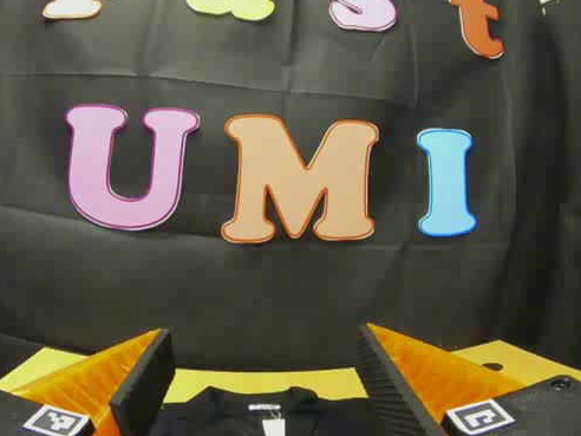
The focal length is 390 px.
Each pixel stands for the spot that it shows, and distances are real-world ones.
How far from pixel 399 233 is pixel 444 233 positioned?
11.6 cm

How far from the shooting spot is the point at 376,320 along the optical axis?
2.558 feet

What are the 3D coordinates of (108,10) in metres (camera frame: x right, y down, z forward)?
(-0.442, -0.553, 0.689)

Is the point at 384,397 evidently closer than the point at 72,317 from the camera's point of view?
Yes

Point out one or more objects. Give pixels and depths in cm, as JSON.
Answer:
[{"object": "yellow table", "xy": [240, 384], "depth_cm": 66.6}]

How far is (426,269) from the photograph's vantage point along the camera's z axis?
796 mm

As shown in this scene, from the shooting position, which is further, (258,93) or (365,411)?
(258,93)

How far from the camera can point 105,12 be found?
689 millimetres

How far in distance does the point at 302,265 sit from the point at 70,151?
55.8 centimetres

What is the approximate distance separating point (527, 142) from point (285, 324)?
29.93 inches

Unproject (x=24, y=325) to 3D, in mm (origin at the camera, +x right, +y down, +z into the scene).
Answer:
(-579, 310, 657)

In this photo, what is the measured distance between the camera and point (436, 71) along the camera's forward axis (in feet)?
2.642

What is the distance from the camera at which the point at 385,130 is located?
0.778 meters

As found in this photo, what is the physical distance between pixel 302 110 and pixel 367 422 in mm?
674

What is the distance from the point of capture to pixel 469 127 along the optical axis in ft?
2.686

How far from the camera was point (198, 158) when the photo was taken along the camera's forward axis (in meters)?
0.720

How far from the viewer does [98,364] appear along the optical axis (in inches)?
4.17

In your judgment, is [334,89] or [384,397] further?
[334,89]
